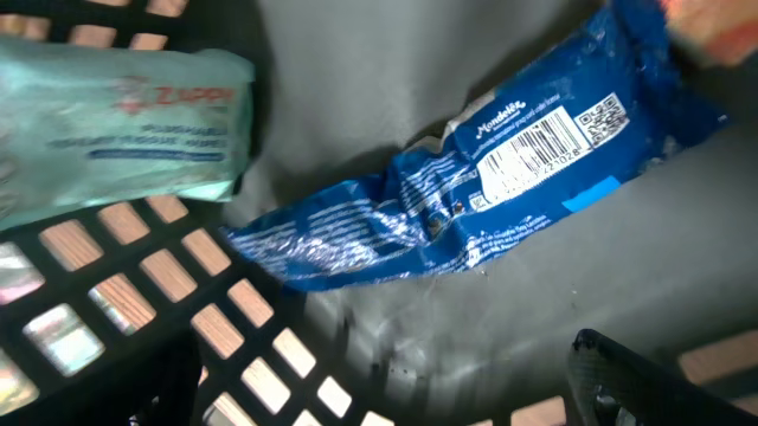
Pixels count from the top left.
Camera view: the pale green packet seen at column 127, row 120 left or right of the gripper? left
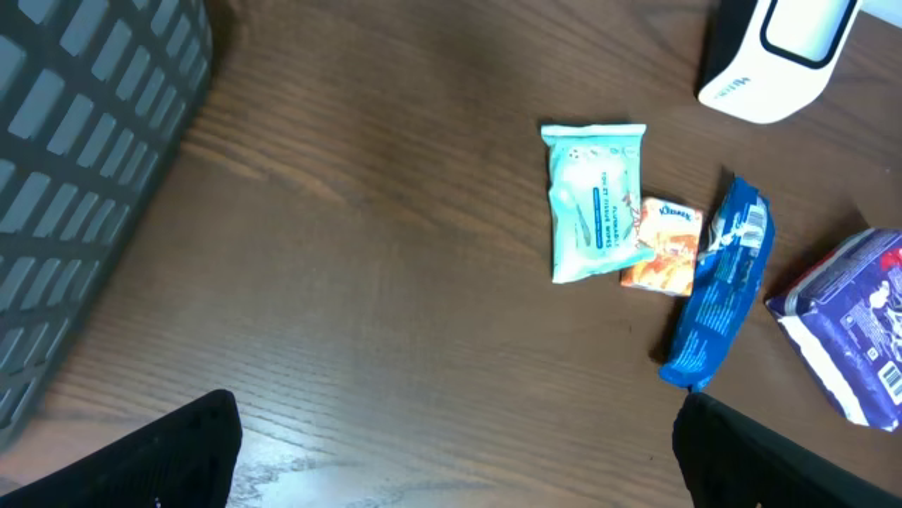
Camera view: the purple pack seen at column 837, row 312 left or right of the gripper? right
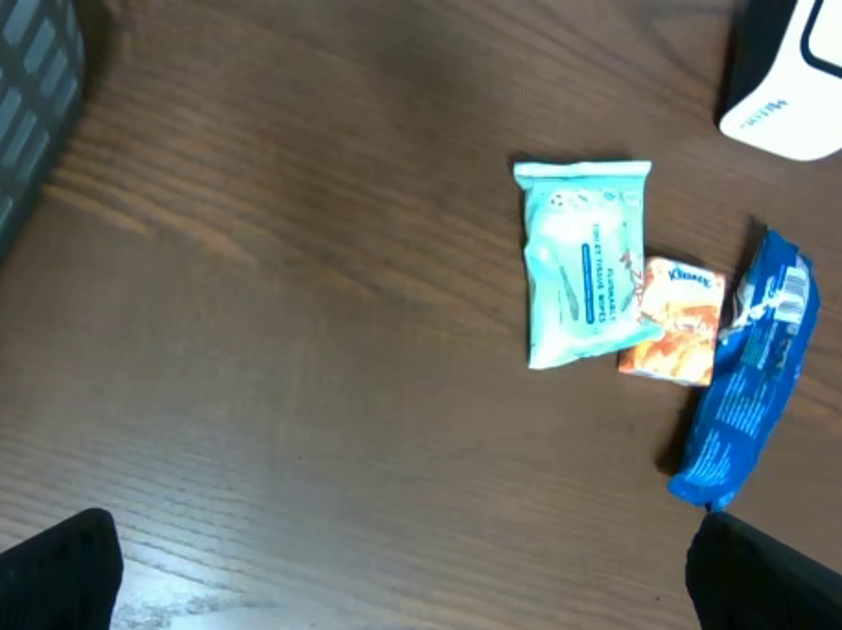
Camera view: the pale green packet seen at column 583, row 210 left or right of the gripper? right
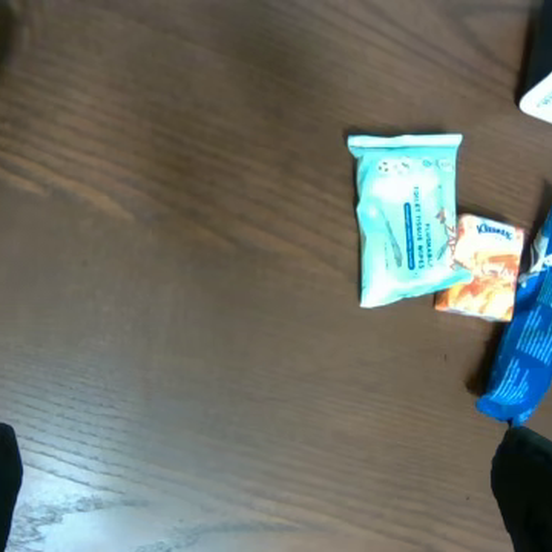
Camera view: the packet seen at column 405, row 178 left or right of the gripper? right
